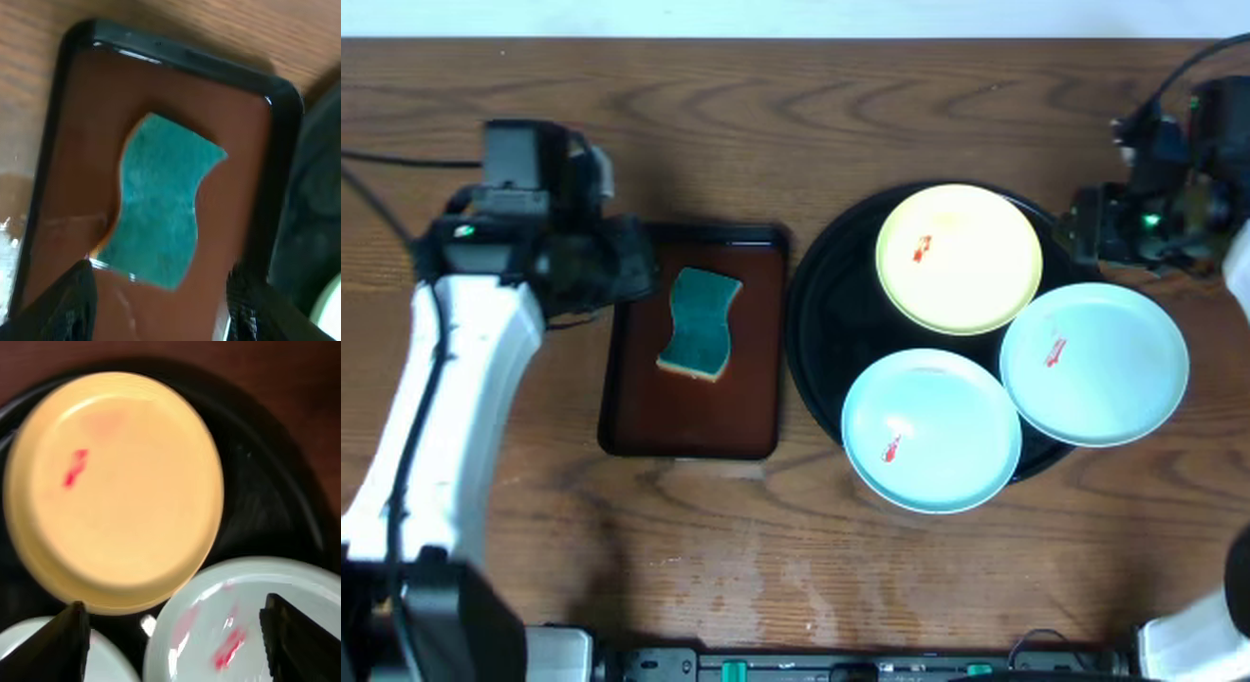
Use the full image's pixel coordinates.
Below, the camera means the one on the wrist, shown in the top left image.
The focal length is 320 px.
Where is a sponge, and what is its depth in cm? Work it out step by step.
Pixel: (160, 214)
Edge pixels: (133, 281), (184, 126)
Span in the image = sqrt((184 - 133)**2 + (281 - 126)**2) = 163 px
Real span ~ 11.8 cm
Distance = focal length * real span / span in the image = 320 * 11.8 / 163 = 23.2 cm
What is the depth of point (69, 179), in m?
0.233
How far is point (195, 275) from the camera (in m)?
0.269
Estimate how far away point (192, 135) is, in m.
0.236
